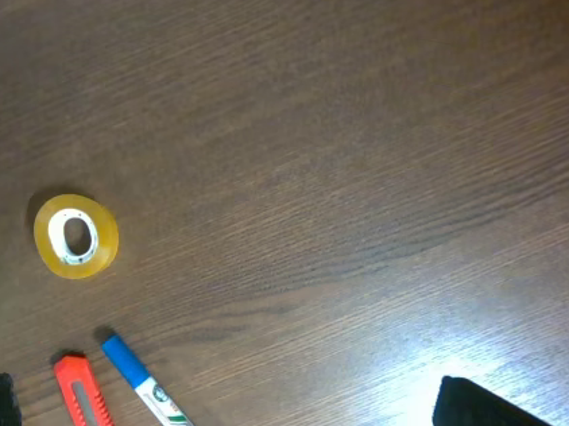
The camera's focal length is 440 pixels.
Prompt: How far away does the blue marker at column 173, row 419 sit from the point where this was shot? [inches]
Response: 11.9 inches

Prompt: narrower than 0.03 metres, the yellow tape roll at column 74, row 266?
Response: no

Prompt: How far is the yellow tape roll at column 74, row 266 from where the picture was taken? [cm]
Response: 29.4 centimetres

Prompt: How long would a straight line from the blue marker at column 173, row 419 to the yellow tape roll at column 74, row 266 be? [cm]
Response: 12.6 centimetres

